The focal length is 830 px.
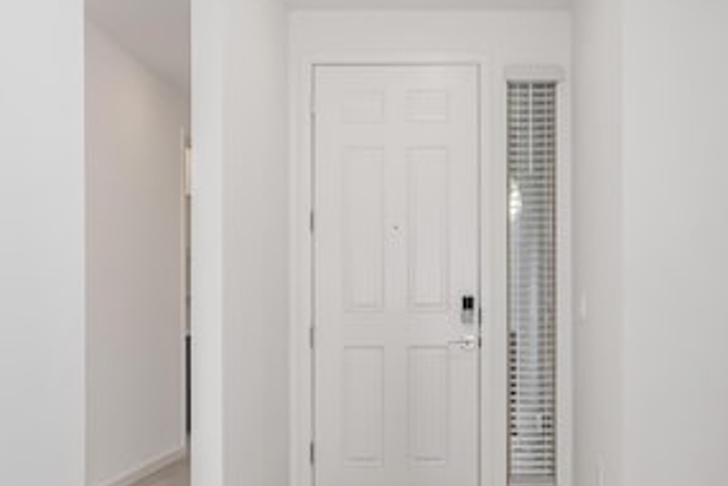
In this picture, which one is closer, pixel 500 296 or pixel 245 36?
pixel 245 36

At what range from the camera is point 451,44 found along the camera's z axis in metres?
4.34

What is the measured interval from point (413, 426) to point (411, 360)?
0.35m

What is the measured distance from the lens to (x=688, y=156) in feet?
9.59

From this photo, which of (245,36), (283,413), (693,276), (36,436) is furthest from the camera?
(283,413)

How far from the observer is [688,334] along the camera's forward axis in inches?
113

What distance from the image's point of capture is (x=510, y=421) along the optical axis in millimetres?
4223

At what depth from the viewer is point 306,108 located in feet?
14.4

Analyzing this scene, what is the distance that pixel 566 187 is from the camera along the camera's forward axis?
4193 millimetres

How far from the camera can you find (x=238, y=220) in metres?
3.27

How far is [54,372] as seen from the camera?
5.70ft

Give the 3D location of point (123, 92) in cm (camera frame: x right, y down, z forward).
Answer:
(-142, -88, 521)

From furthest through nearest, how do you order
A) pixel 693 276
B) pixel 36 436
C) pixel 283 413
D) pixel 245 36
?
pixel 283 413 > pixel 245 36 > pixel 693 276 > pixel 36 436

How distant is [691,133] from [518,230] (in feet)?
4.73

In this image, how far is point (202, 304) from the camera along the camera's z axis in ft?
9.98

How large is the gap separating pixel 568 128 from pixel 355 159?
112cm

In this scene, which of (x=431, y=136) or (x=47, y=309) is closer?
(x=47, y=309)

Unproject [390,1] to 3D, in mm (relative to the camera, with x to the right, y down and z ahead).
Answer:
(152, -1206, 4264)

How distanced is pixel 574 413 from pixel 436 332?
818mm

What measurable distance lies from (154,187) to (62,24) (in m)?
3.93

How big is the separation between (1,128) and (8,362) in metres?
0.42

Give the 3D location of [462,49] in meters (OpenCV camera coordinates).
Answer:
(0.52, -0.99, 4.33)

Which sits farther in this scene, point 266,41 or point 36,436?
point 266,41
